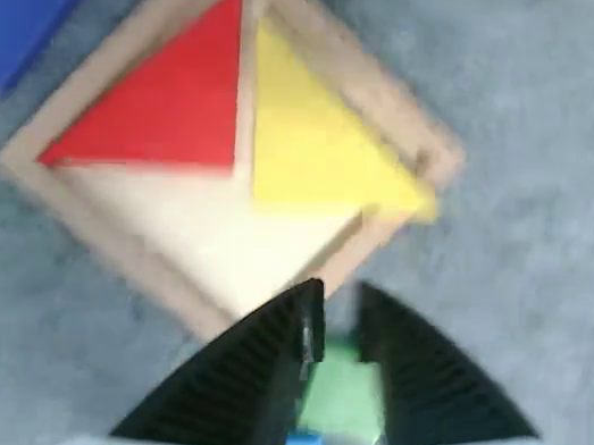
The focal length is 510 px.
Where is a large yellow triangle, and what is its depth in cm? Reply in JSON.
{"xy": [316, 142], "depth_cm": 19.1}
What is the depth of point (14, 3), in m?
0.17
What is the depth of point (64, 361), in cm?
20.2
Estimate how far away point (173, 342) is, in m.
0.20
